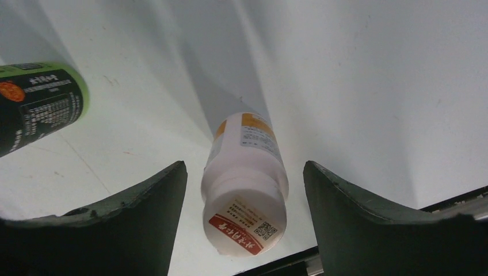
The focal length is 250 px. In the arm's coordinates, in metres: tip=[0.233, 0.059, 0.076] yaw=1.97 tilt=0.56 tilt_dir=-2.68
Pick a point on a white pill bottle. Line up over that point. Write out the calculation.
White pill bottle: at (244, 180)
Spot straight below the gripper: (245, 167)
Gap right in the picture ≈ 0.002 m
Gap up in the picture ≈ 0.011 m (measured parallel to the ground, though from here the point appears below the landing spot)
Picture right, in the arm's axes = (cos(yaw), sin(yaw)) = (cos(1.97), sin(1.97)) = (-0.389, 0.921)
Picture up, in the arm's axes = (-sin(yaw), cos(yaw)) = (-0.921, -0.389)
Move = gap right × picture right + gap up × picture up = 0.002 × (-0.389, 0.921) + 0.011 × (-0.921, -0.389) = (-0.011, -0.002) m
New position = tip + move = (0.233, 0.059) + (-0.011, -0.002) = (0.222, 0.057) m
Length of the move = √((-0.011)² + (-0.002)²) = 0.011 m
Already lined up (within 0.02 m)? 0.011 < 0.02, so yes
